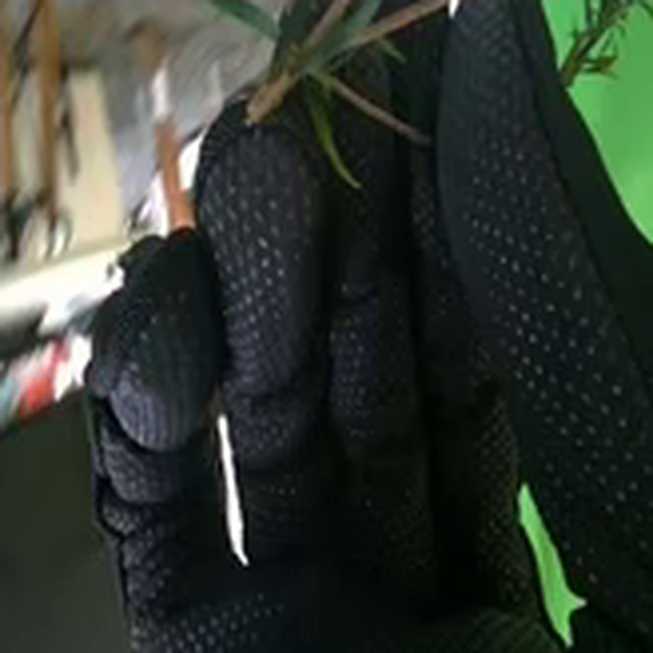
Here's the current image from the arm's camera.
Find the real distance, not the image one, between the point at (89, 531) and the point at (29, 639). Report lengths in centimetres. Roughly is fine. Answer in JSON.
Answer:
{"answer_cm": 11}
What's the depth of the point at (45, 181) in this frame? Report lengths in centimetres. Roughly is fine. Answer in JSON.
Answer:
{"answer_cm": 89}
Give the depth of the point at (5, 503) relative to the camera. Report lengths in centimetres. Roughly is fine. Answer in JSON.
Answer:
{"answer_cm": 70}
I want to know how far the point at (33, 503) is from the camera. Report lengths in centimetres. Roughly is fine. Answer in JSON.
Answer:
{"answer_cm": 72}
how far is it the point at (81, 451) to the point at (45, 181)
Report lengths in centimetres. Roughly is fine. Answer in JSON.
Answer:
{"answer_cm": 32}
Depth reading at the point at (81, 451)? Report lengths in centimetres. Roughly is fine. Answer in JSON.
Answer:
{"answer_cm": 78}
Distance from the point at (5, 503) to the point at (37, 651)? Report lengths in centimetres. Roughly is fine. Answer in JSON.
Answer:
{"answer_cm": 13}
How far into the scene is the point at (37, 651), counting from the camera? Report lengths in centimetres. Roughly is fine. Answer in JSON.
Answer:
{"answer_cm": 70}
